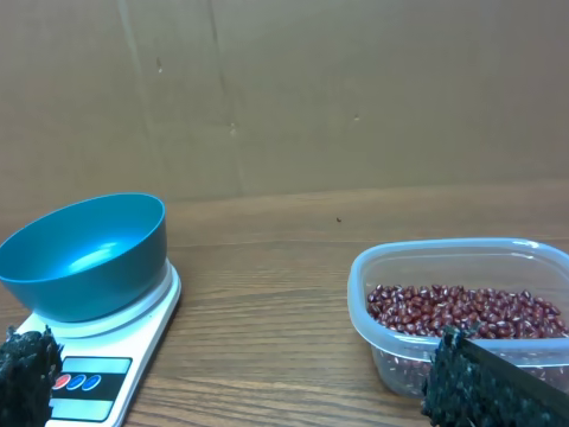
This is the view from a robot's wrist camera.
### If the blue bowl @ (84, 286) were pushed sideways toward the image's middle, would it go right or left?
right

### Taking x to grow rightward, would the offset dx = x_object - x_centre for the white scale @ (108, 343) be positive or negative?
negative

